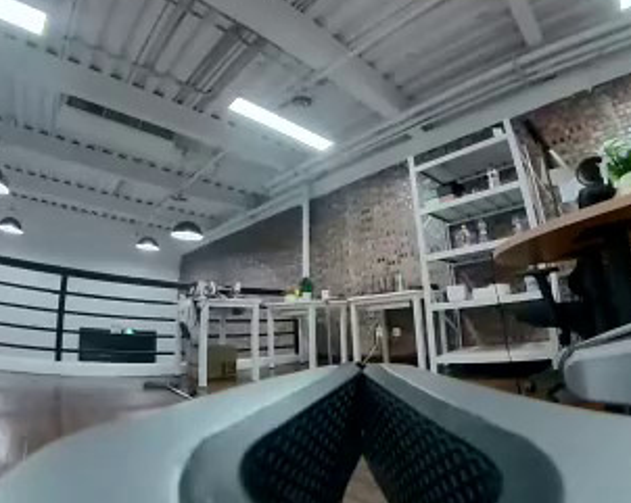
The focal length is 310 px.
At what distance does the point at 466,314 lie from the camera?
9.412 feet

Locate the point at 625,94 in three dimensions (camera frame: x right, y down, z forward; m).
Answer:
(2.764, -1.351, 1.807)

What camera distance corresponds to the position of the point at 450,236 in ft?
10.13

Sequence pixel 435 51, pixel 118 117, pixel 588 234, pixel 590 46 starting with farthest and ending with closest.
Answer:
pixel 118 117
pixel 435 51
pixel 590 46
pixel 588 234

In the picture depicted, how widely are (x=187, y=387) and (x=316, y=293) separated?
2.35 m

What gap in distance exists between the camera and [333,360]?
13.547 ft

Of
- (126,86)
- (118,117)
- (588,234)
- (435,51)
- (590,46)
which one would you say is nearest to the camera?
(588,234)

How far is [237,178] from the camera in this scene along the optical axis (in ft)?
16.86

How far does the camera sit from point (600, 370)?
0.343 feet

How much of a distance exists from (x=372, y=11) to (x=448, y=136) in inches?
65.07

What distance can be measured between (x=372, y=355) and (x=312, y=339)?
865 millimetres

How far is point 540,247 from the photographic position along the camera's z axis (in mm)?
837

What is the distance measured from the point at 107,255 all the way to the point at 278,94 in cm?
491.2

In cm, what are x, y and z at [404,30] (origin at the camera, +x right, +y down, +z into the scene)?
(77.5, -203.3, 239.4)

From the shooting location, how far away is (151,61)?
108.07 inches

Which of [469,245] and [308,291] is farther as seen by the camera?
[308,291]

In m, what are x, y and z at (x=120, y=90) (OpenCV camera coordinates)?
(-2.167, -1.660, 2.933)

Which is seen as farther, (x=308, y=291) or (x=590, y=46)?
(x=308, y=291)

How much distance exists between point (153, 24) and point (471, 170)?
3.31m

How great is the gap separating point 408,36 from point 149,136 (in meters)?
3.12

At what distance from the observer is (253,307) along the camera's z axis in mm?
2984

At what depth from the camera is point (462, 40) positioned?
2.44 meters

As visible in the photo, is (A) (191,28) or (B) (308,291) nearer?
(A) (191,28)
